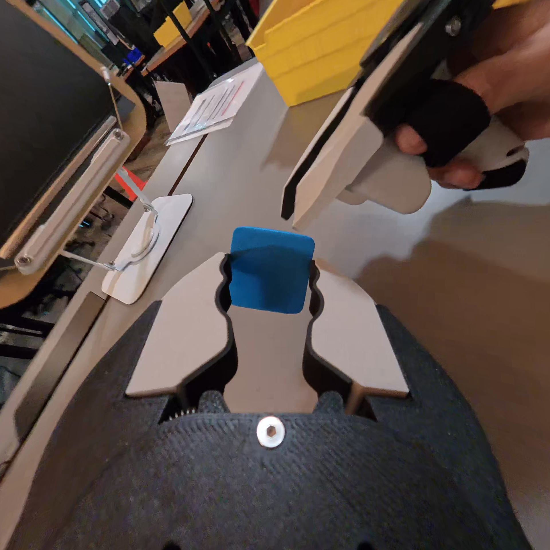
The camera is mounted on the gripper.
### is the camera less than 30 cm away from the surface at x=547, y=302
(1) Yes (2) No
1

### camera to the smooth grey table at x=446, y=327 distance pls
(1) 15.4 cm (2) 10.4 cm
1

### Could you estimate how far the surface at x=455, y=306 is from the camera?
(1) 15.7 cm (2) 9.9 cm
1

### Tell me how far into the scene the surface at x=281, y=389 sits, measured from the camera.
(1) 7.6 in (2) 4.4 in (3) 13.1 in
1

